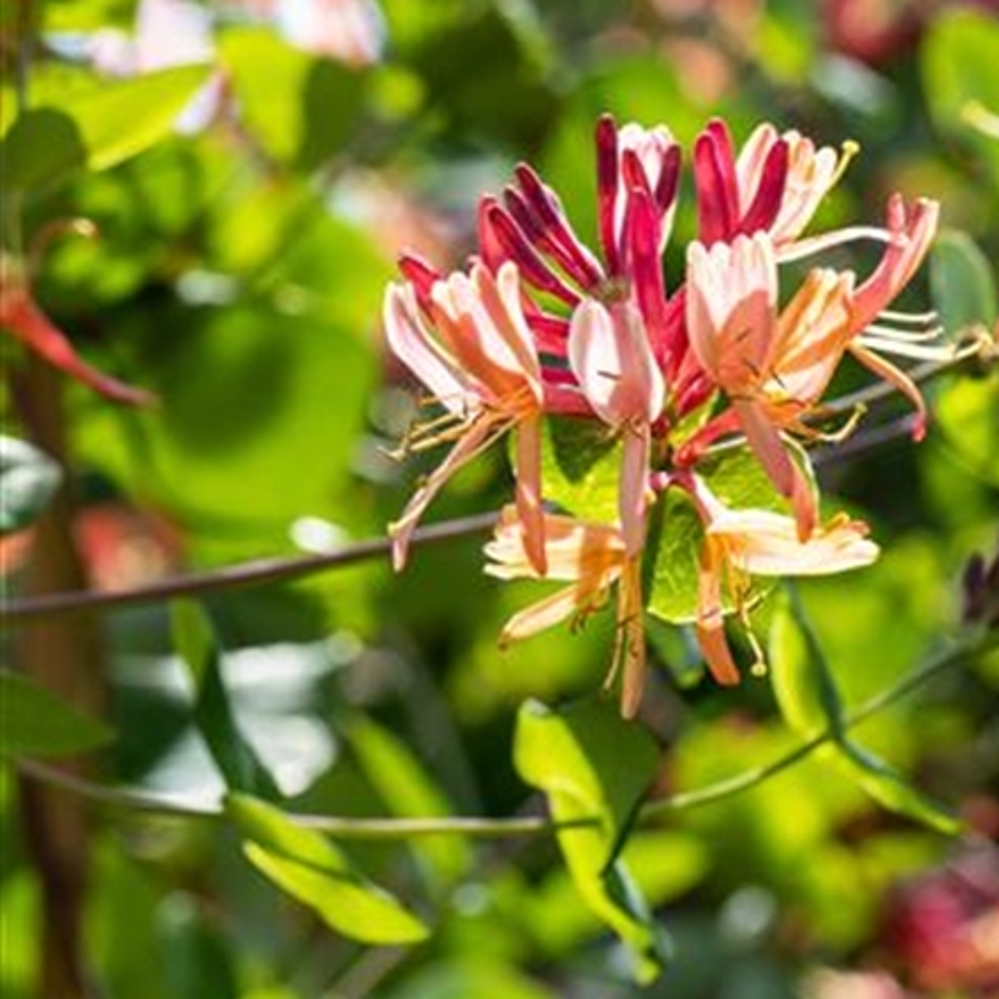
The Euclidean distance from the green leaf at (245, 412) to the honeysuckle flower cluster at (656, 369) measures 21.3 cm.
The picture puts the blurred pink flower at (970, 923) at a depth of 93.9 cm.
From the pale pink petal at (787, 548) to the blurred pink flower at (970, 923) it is 40.1 cm.
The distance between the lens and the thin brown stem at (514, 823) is 60.8 cm.
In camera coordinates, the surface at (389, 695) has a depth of 90.0 cm.
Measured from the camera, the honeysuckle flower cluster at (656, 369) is 54.3 cm away.
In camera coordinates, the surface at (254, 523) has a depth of 75.1 cm.
